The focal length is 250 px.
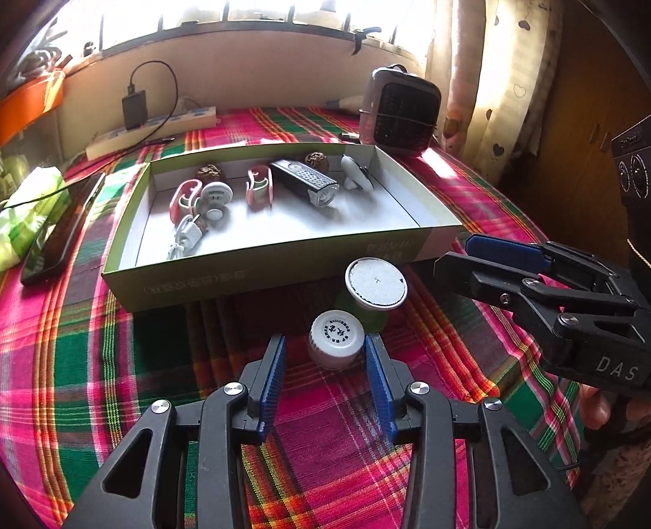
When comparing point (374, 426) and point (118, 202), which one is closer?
point (374, 426)

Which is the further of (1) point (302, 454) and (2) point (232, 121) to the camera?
(2) point (232, 121)

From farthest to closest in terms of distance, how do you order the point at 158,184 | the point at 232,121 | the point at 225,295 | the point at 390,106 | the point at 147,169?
the point at 232,121, the point at 390,106, the point at 158,184, the point at 147,169, the point at 225,295

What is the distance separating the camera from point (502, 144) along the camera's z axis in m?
0.643

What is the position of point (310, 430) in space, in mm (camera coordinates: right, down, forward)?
(-7, 73, 102)

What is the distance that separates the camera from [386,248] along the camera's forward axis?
0.159 metres

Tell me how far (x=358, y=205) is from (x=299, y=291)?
0.112 meters

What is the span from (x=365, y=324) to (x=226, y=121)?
1.432ft

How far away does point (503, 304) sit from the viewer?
8.4 centimetres

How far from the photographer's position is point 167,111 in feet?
1.186

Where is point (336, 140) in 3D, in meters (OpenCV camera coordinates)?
(0.017, -0.202, 0.335)

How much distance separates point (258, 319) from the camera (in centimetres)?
13.7

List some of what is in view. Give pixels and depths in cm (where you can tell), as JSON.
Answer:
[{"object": "white round lid", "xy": [374, 284], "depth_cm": 12.6}, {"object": "phone", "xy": [57, 236]}, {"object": "small white-capped bottle", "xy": [335, 339], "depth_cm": 11.7}, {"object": "open green box", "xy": [261, 277], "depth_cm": 13.6}, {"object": "black light", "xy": [309, 182], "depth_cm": 19.8}, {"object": "white cable", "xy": [185, 238]}]

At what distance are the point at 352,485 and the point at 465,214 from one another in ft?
0.959

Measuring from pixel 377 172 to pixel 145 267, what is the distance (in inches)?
9.67

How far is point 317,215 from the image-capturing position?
0.204 metres

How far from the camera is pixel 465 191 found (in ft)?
1.029

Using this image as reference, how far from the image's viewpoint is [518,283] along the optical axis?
82 millimetres
